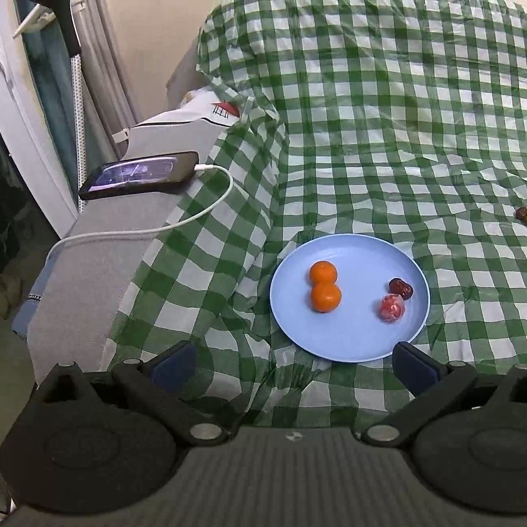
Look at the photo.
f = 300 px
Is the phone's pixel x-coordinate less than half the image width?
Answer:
yes
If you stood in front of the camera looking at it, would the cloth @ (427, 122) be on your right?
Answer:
no
